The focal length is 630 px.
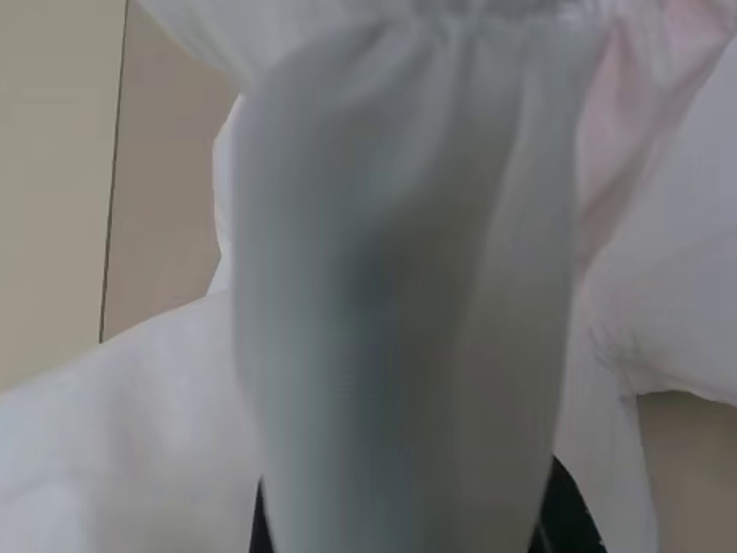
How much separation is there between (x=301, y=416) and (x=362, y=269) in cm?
1.6

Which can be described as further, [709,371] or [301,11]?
[709,371]

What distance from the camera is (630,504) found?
143 millimetres

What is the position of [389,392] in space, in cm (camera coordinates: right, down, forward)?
(0.2, 1.2, 6.3)

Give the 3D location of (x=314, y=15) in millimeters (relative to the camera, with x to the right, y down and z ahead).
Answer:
(-6, -28, 69)

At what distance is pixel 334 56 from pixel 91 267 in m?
0.200

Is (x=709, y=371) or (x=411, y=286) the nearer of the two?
(x=411, y=286)

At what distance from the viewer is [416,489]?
6.4 cm

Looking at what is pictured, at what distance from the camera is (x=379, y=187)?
6.5 centimetres

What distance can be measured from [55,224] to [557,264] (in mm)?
232

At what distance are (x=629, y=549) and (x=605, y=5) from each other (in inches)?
4.42

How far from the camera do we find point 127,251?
209mm

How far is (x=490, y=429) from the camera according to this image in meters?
0.069

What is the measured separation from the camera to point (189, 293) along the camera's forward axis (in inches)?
7.56

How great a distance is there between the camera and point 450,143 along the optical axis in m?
0.068

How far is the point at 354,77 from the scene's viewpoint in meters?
0.066

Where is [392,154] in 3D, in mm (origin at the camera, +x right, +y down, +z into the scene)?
(2, -13, 66)

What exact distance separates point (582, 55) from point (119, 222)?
17.6 cm

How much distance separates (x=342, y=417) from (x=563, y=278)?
32 millimetres

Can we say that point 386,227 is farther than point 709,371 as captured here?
No

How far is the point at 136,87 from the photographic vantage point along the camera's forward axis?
0.235 m
